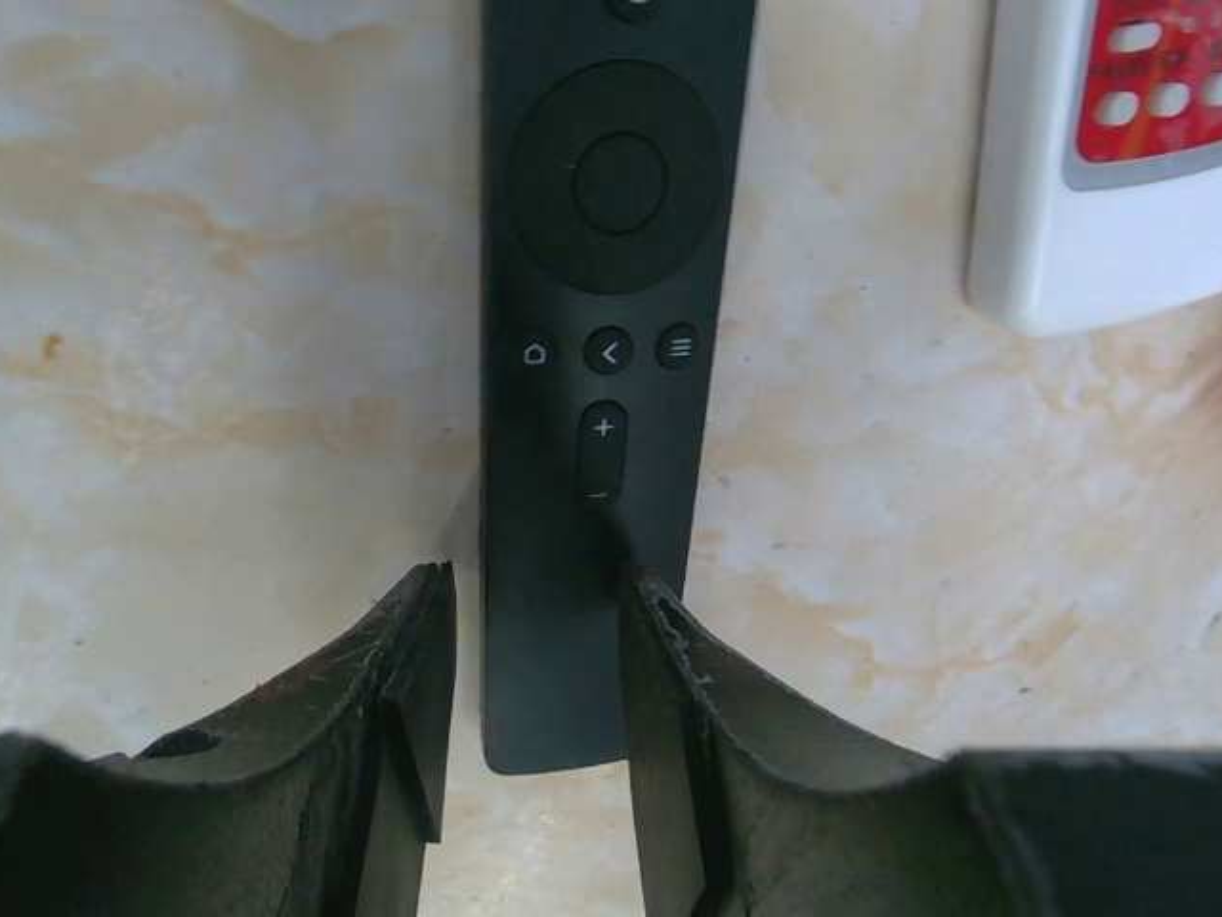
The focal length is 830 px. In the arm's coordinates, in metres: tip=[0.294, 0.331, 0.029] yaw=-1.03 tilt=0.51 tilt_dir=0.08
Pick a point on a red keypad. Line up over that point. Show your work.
Red keypad: pixel (1198, 58)
Where the gripper would land: (532, 577)
Offset right in the picture ≈ 0.104 m
Offset up in the picture ≈ 0.086 m
Picture right, in the arm's axes = (cos(yaw), sin(yaw)) = (cos(-1.03), sin(-1.03)) = (0.515, -0.857)
Picture up, in the arm's axes = (-sin(yaw), cos(yaw)) = (0.857, 0.515)
Move = offset right · picture right + offset up · picture up = 0.104 · (0.515, -0.857) + 0.086 · (0.857, 0.515) = (0.127, -0.045) m
New position = tip + move = (0.294, 0.331) + (0.127, -0.045) = (0.421, 0.286) m
Distance to move = √(0.127² + (-0.045)²) = 0.135 m
Lined up to begin with (within 0.02 m)? 0.135 ≥ 0.02, so no
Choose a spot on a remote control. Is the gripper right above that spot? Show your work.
Remote control: pixel (1146, 90)
Where the gripper would land: (532, 577)
Offset right in the picture ≈ 0.097 m
Offset up in the picture ≈ 0.082 m
Picture right, in the arm's axes = (cos(yaw), sin(yaw)) = (cos(-1.03), sin(-1.03)) = (0.515, -0.857)
Picture up, in the arm's axes = (-sin(yaw), cos(yaw)) = (0.857, 0.515)
Move = offset right · picture right + offset up · picture up = 0.097 · (0.515, -0.857) + 0.082 · (0.857, 0.515) = (0.120, -0.041) m
New position = tip + move = (0.294, 0.331) + (0.120, -0.041) = (0.414, 0.290) m
Distance to move = √(0.120² + (-0.041)²) = 0.127 m
Lined up (within 0.02 m)? 0.127 ≥ 0.02, so no
